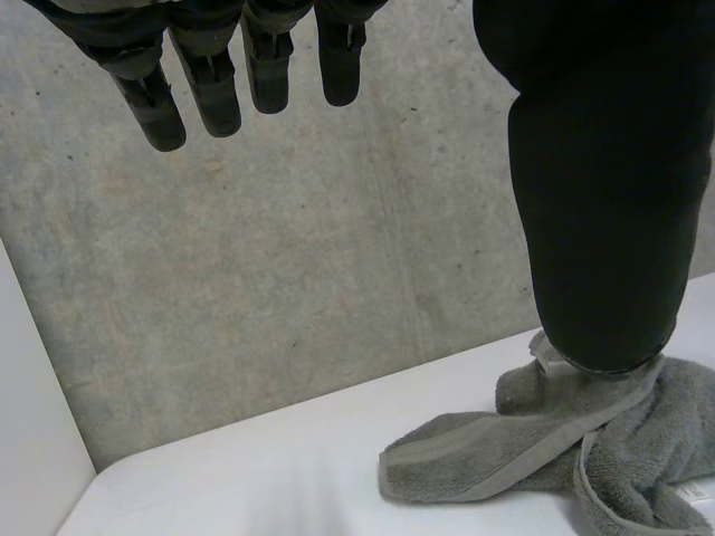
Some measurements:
1. Guess how far pixel column 417, row 88 is from the lens. Use inches. Roughly is fine.
28 inches
2. Guess how far pixel column 299, row 36 is from the lens. Use inches. Roughly is fine.
26 inches
3. Guess how far the towel at column 525, row 458 is from the lens. Use inches. Roughly is fine.
16 inches
